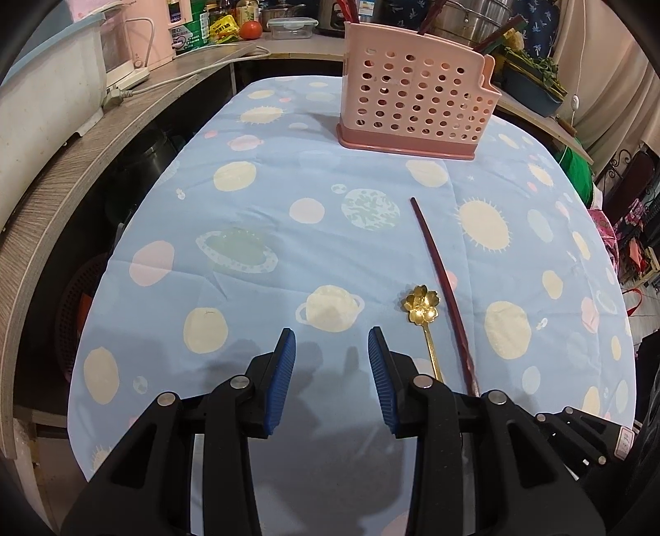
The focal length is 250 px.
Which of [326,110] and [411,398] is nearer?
[411,398]

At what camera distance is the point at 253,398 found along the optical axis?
73mm

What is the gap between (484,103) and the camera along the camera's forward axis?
0.208 meters

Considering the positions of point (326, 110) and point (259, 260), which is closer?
point (259, 260)

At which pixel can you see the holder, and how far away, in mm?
[417, 107], 223 mm

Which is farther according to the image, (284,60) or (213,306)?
(284,60)

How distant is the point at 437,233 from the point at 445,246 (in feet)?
0.050

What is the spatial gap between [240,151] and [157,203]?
0.111 m

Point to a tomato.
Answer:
(250, 29)

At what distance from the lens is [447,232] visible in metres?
0.213

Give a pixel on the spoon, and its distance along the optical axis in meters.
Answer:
(421, 308), 0.170 meters

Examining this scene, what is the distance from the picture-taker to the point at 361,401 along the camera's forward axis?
141 millimetres

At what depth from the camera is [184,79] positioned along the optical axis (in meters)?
0.255

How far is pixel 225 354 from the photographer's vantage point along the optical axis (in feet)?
0.491

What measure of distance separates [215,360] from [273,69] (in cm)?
65.0

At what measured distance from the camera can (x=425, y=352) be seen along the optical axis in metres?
0.159

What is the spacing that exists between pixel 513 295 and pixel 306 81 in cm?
48.7

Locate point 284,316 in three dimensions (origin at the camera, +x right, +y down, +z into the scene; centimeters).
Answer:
(-3.2, 3.3, 16.6)

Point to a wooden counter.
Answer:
(83, 164)

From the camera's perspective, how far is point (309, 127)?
288 millimetres

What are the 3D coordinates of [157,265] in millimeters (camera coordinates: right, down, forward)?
(-146, -2, 178)
